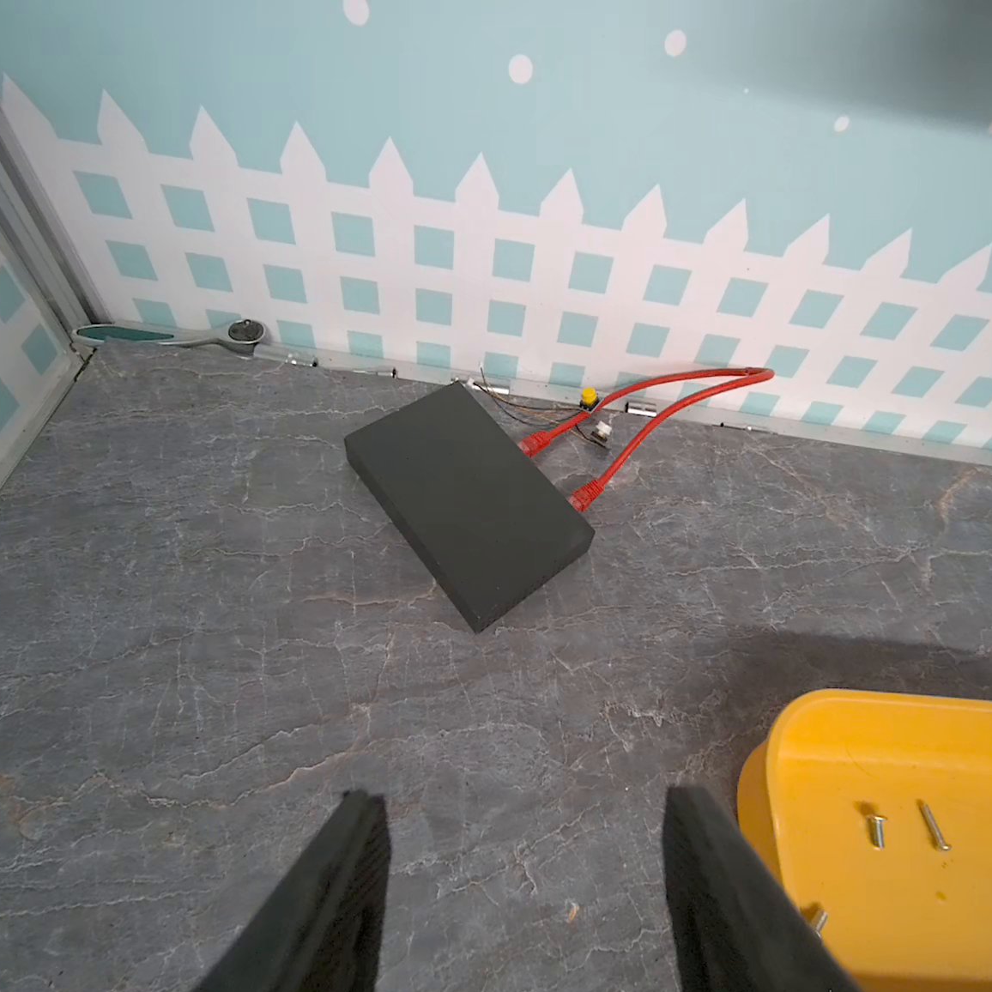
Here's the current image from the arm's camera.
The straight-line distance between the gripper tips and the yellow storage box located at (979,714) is 34.0 cm.
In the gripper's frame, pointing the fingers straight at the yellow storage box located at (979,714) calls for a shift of 25.3 cm right and 15.2 cm down.
